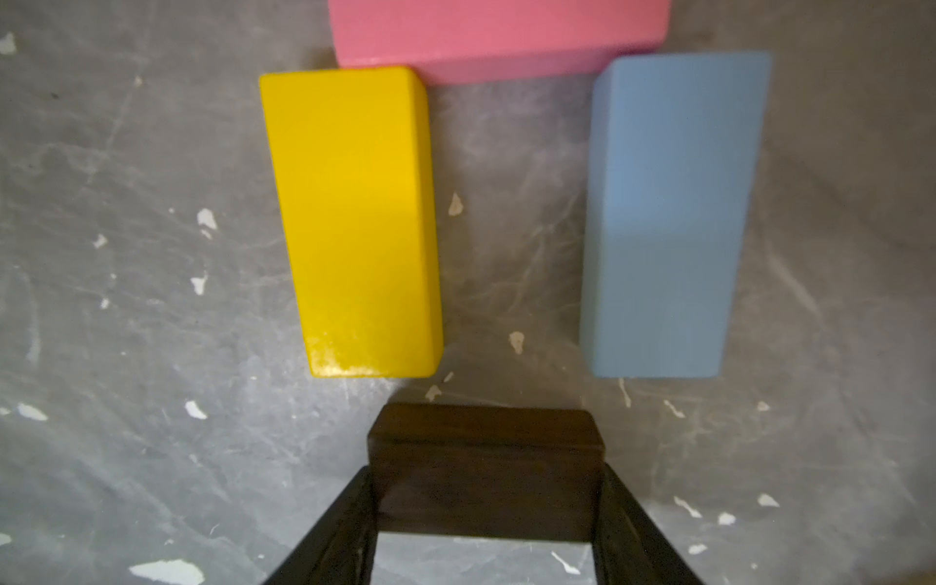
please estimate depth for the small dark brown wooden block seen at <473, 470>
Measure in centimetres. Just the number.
8.1

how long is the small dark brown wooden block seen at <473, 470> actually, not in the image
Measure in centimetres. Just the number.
5.7

